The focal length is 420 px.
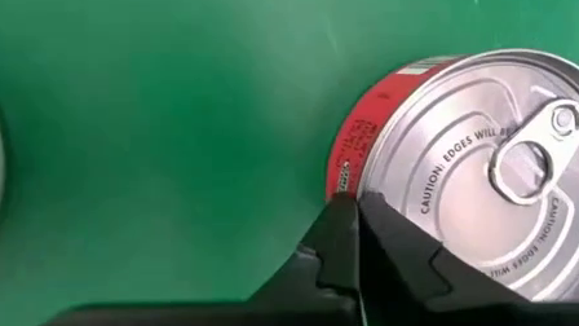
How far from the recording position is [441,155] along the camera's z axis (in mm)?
106

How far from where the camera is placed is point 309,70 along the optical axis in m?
0.12

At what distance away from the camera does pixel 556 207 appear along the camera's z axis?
115 millimetres

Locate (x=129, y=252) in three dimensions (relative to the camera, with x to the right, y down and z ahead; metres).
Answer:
(-0.045, 0.025, 0.123)

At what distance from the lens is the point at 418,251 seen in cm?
7.1

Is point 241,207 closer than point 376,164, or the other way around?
point 376,164

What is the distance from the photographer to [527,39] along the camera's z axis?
5.11 inches

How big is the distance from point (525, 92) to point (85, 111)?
0.12 meters

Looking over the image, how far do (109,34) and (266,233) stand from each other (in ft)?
0.23

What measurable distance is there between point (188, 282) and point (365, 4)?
0.318 feet

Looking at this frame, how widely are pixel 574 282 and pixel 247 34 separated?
11.9 cm

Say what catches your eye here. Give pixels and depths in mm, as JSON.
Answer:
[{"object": "red-sided silver-lidded tin", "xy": [490, 173], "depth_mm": 108}]

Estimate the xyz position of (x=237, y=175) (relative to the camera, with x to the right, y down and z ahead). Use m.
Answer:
(-0.015, 0.003, 0.124)

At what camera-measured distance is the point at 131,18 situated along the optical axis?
110 millimetres

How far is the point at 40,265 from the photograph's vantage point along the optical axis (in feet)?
0.39

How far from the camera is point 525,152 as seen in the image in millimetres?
110
